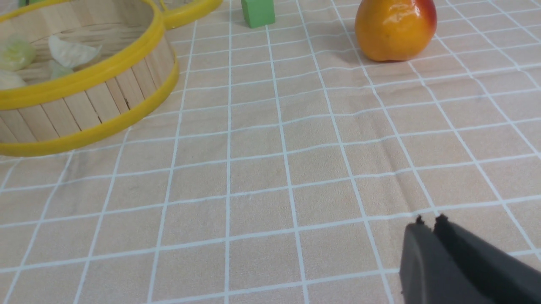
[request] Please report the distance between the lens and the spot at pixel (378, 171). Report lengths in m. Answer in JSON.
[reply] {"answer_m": 0.296}
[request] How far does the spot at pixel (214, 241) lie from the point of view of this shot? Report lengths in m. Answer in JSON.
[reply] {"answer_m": 0.265}
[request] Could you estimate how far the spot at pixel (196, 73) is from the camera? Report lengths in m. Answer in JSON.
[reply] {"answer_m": 0.432}
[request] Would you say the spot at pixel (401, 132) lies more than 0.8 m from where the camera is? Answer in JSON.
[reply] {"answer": false}
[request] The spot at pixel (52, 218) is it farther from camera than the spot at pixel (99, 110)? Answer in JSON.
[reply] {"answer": false}
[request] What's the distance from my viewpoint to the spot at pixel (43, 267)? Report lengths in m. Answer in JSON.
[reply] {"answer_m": 0.265}
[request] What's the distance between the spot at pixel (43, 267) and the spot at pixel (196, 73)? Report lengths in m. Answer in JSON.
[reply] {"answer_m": 0.250}
